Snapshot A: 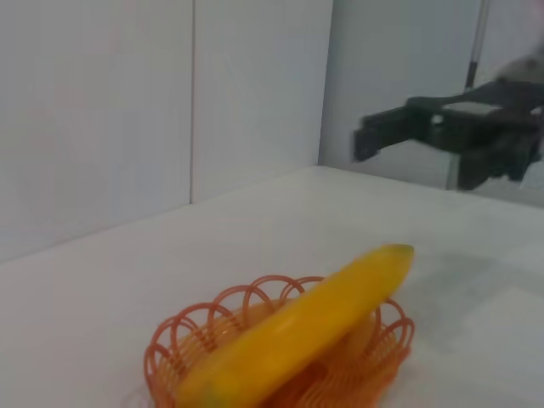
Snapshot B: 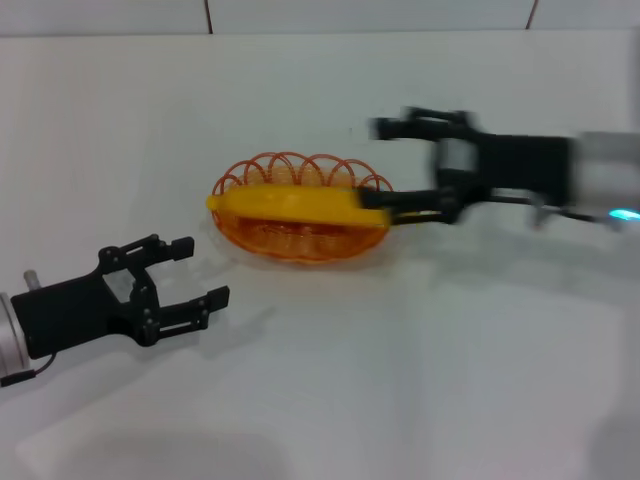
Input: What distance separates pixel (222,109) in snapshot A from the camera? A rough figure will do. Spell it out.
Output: Twenty-eight inches.
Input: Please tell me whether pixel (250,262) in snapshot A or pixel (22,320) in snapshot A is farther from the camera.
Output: Pixel (250,262) in snapshot A.
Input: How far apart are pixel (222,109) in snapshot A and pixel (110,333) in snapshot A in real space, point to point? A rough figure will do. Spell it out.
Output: Sixteen inches.
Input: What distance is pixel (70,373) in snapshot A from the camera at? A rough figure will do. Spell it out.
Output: Thirteen inches.
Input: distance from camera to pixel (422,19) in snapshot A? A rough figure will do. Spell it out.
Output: Thirty-five inches.
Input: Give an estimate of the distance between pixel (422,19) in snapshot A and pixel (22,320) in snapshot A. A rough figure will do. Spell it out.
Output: Thirty inches.
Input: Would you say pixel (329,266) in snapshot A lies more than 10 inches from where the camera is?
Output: Yes.
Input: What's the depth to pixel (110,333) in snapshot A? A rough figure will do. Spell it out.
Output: Fifteen inches.
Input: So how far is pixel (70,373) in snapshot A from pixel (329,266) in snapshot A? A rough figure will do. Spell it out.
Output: Eleven inches.
